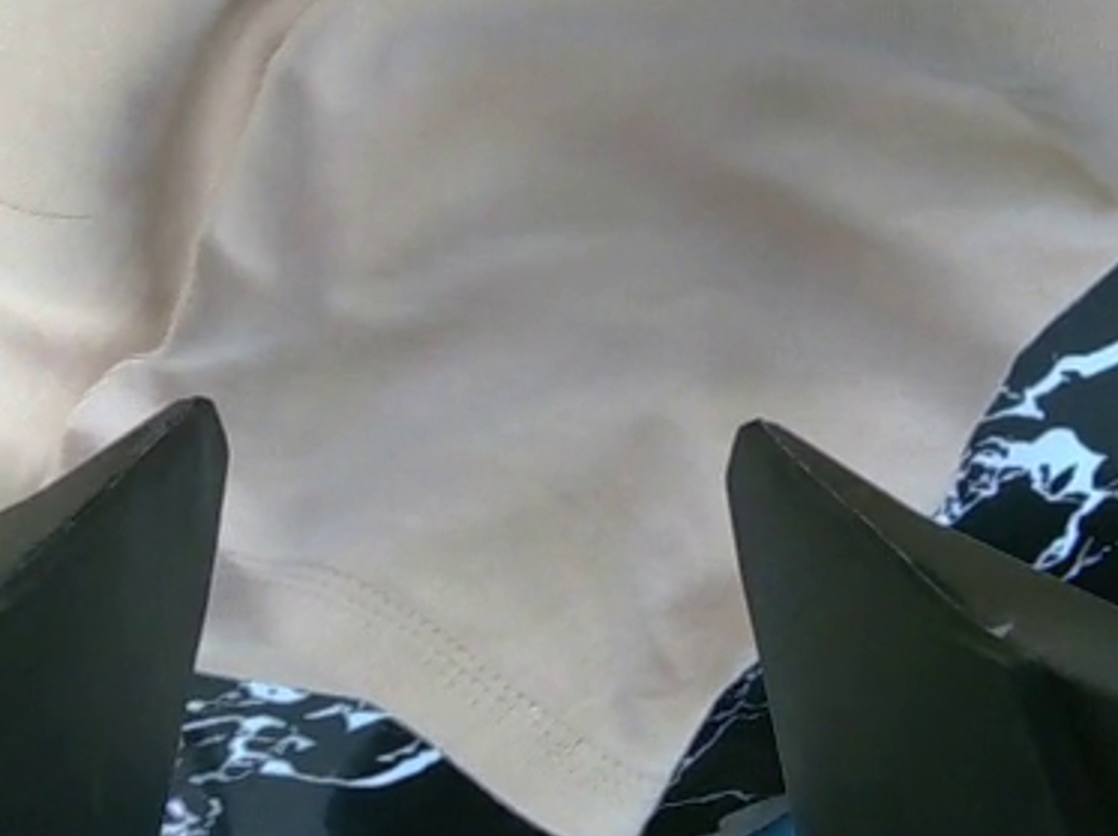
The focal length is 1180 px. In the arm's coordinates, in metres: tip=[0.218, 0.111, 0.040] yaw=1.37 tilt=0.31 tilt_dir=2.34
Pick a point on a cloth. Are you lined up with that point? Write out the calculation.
Cloth: at (499, 22)
Where the gripper would land: (433, 312)
Error right in the image ≈ 0.010 m
Error up in the image ≈ 0.043 m
Image right, in the arm's axes = (cos(yaw), sin(yaw)) = (cos(1.37), sin(1.37)) = (0.199, 0.980)
Image up, in the arm's axes = (-sin(yaw), cos(yaw)) = (-0.980, 0.199)
Move = error right × image right + error up × image up = 0.010 × (0.199, 0.980) + 0.043 × (-0.980, 0.199) = (-0.040, 0.018) m
Goal = tip + move = (0.218, 0.111) + (-0.040, 0.018) = (0.178, 0.129) m
Distance to move = √((-0.040)² + 0.018²) = 0.044 m
Lined up (within 0.02 m)? 0.044 ≥ 0.02, so no
